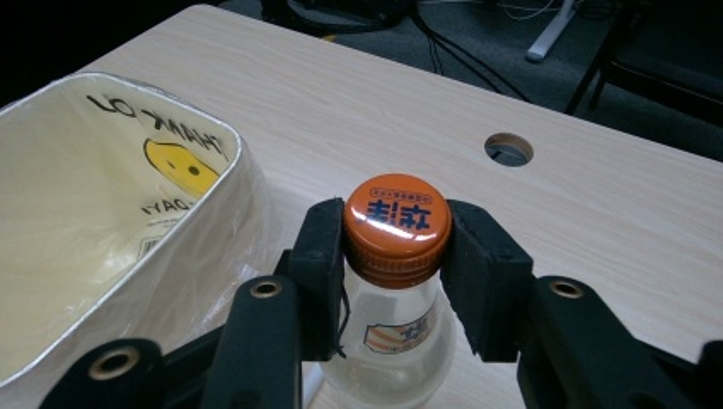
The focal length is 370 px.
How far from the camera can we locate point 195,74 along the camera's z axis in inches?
19.10

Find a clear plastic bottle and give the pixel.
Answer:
(393, 353)

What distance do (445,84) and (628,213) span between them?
24.1cm

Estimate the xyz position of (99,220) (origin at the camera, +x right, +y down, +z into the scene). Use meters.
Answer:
(-0.210, 0.013, 0.296)

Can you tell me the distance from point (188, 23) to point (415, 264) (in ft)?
2.051

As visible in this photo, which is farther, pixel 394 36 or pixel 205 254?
pixel 394 36

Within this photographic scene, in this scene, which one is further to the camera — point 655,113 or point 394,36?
point 394,36

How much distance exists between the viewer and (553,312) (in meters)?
0.062

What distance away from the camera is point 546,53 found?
1.540 m

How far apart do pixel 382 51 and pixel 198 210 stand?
5.183 ft

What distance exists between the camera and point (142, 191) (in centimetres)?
31.8

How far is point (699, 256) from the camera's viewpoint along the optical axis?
1.015 feet

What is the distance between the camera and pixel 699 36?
86.8 cm

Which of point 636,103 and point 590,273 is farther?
point 636,103

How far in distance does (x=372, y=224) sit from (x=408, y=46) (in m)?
1.690

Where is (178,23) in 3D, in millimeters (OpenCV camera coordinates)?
(-280, -278, 565)

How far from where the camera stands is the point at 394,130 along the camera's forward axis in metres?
0.409

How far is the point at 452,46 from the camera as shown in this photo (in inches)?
63.15
